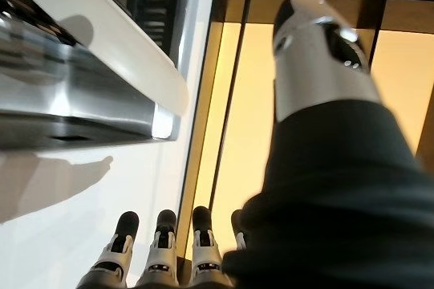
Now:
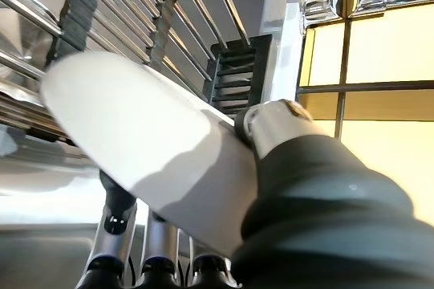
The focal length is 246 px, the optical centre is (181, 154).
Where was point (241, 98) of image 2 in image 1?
out of view
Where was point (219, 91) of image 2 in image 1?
out of view
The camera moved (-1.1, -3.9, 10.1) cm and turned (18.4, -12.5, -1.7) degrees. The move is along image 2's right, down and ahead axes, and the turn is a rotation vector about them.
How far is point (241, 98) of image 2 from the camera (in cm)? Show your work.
In image 1: out of view, so can't triangulate
Depth by eye ≈ 32.2 cm
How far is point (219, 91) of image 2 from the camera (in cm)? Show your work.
In image 1: out of view, so can't triangulate
Depth by eye ≈ 34.0 cm
